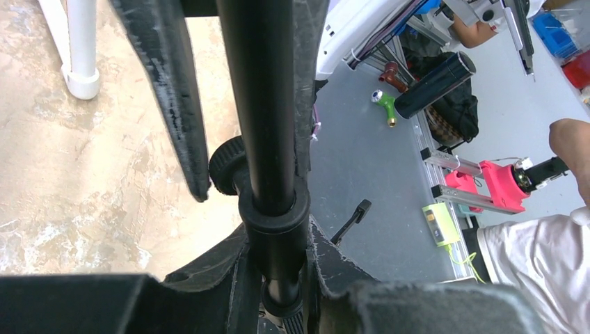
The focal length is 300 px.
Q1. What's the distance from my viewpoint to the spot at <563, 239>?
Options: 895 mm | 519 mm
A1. 895 mm

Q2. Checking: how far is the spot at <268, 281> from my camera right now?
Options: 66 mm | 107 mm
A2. 107 mm

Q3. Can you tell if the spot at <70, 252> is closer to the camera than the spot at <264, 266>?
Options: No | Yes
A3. No

